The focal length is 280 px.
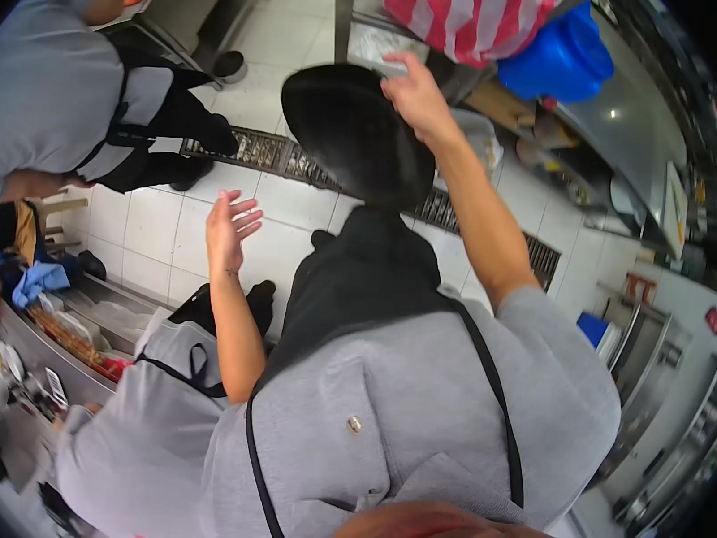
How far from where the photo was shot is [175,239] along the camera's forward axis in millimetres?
1261

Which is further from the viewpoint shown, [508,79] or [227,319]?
[508,79]

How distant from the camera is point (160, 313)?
0.929 m

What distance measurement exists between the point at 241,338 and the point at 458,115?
90.9cm

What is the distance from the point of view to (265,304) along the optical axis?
1.233 m

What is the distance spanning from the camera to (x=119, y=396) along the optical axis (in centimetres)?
36.5

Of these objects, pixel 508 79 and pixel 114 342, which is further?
pixel 114 342

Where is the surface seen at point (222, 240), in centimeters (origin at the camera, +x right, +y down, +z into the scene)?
(-20.0, -4.4, 37.1)

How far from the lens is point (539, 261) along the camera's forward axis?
1504 millimetres

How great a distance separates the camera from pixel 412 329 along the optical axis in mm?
232

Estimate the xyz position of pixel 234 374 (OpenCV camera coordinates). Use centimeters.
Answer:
(-19.1, 16.4, 37.4)

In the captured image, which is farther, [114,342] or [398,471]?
[114,342]

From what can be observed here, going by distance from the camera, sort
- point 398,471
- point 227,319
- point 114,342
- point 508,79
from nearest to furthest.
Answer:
1. point 398,471
2. point 227,319
3. point 508,79
4. point 114,342

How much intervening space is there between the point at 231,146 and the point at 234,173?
147 mm

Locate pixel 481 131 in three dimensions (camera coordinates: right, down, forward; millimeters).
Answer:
(435, -481, 806)

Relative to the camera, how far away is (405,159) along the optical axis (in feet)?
1.667

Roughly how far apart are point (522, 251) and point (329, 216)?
1.099m

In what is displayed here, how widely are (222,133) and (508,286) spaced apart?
1412mm

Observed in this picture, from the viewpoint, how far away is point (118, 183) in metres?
0.671

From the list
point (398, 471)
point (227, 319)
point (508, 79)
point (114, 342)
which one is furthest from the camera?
point (114, 342)

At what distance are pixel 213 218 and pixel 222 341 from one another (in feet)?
0.627

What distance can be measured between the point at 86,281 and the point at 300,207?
153.9 cm

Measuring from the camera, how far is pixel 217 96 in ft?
3.584
